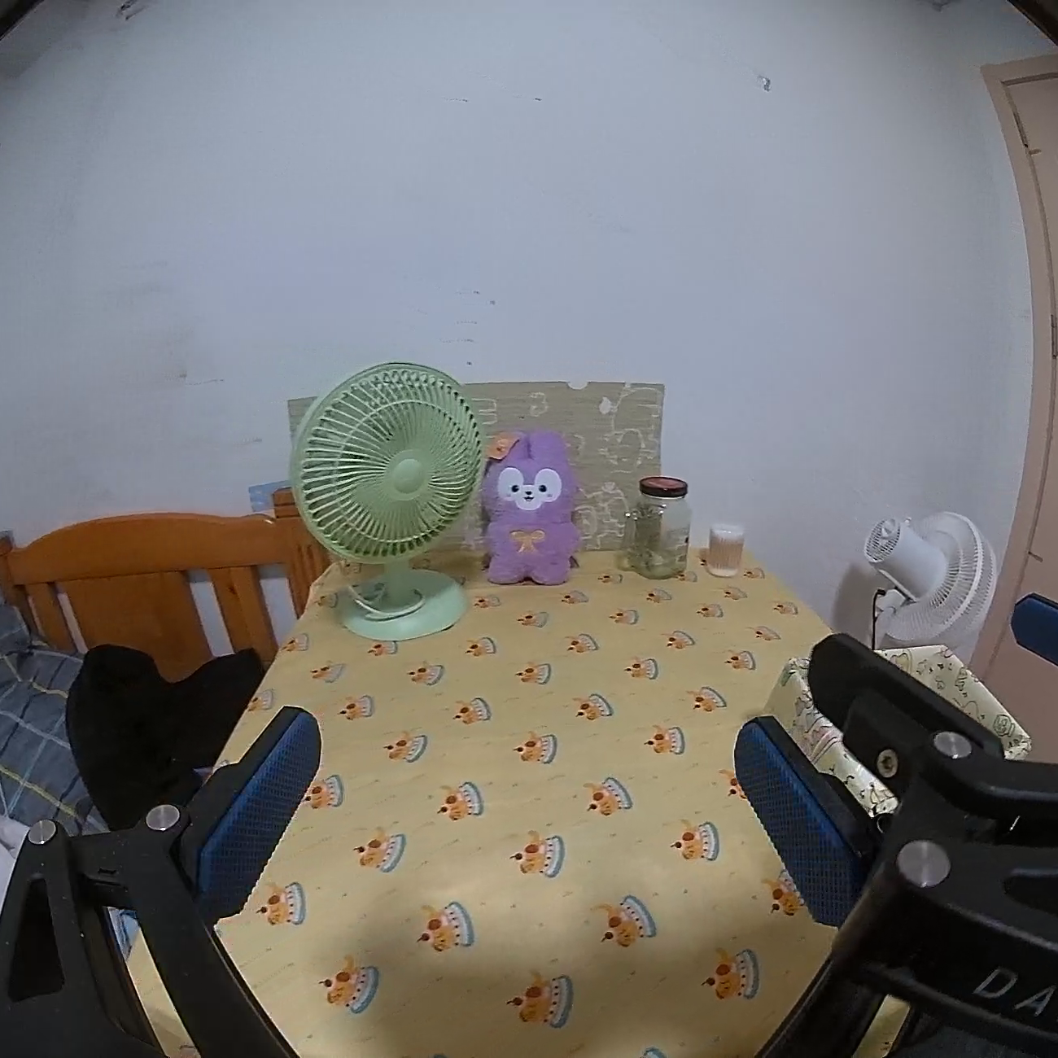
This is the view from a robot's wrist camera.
Input: the purple plush toy broader than 70 mm
Format: JSON
Output: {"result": true}
Input: What's the biggest dimension of the purple plush toy, in mm? Format: JSON
Output: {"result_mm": 219}
Input: Which of these is closer to the viewer: the green fan or the purple plush toy? Format: JSON
Output: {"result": "green fan"}
